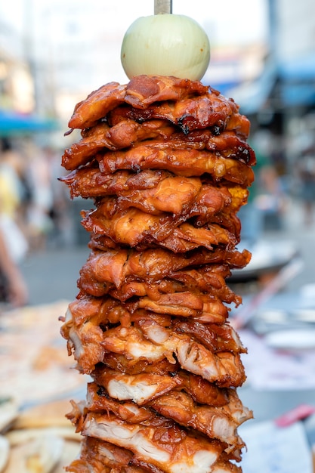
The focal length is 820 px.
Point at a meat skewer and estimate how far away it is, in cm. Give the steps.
Position in the image: (157, 277)
Edge pixels: (157, 471), (160, 78)
Apparent size = sqrt((160 - 157)^2 + (471 - 78)^2) = 393 px
Actual size: about 35.5 cm
Depth = focal length * actual size / apparent size = 820 * 35.5 / 393 = 74.1 cm
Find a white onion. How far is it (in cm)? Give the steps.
Position in the image: (165, 47)
Edge pixels: (121, 45), (209, 49)
Apparent size = sqrt((209 - 121)^2 + (49 - 45)^2) = 88 px
Actual size: about 8.1 cm
Depth = focal length * actual size / apparent size = 820 * 8.1 / 88 = 75.5 cm
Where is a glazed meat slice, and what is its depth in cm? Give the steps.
Position in the image: (149, 264)
Edge pixels: (80, 272), (249, 255)
Apparent size = sqrt((249 - 80)^2 + (272 - 255)^2) = 170 px
Actual size: about 15.4 cm
Depth = focal length * actual size / apparent size = 820 * 15.4 / 170 = 74.3 cm
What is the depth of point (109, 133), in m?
0.727
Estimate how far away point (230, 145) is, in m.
0.744
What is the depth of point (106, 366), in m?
0.763
